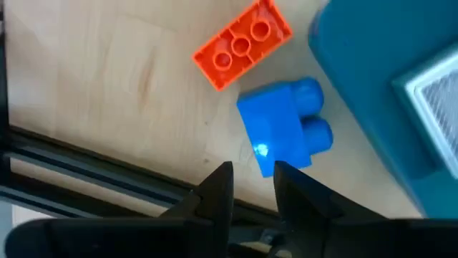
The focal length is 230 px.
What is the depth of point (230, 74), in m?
0.17
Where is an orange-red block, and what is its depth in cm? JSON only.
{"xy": [258, 31], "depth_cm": 15.4}
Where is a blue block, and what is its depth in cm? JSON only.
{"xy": [290, 135], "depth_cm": 17.1}
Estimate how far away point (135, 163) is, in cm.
22.4
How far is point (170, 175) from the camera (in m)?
0.23
